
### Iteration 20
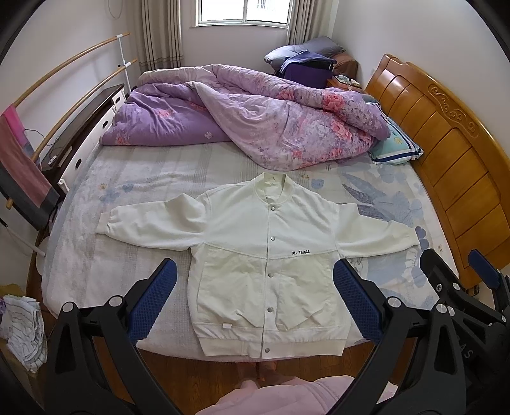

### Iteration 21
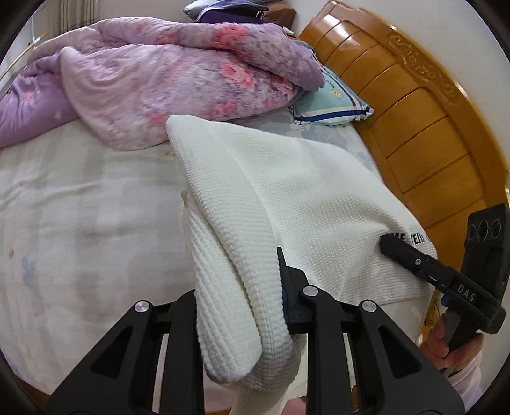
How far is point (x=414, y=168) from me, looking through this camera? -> 605 millimetres
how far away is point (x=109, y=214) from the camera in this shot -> 377 millimetres
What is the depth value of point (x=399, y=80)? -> 575 millimetres
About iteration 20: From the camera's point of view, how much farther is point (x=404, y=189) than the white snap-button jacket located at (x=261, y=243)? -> 211 millimetres
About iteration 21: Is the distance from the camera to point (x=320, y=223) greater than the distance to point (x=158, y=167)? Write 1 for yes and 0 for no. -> 0
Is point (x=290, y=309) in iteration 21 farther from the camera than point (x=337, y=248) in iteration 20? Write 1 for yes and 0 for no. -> 0
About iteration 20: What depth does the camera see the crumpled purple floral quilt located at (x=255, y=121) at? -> 863 millimetres
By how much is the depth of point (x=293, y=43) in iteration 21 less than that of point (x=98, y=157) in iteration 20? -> 333 millimetres
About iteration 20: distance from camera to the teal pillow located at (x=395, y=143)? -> 954 millimetres
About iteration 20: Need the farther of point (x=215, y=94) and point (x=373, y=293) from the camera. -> point (x=215, y=94)
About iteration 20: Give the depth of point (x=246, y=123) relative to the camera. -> 860 millimetres
